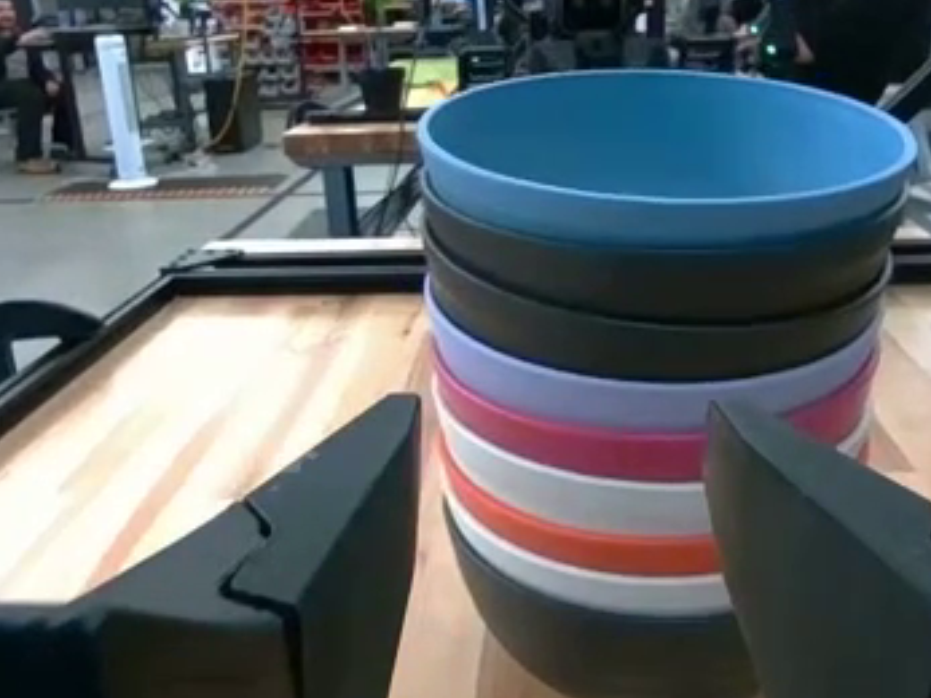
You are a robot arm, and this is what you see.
Do we move right or left to line up with the blue bowl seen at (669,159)?
Right
Looking at this photo, what's the depth of the blue bowl?
About 33.6 centimetres
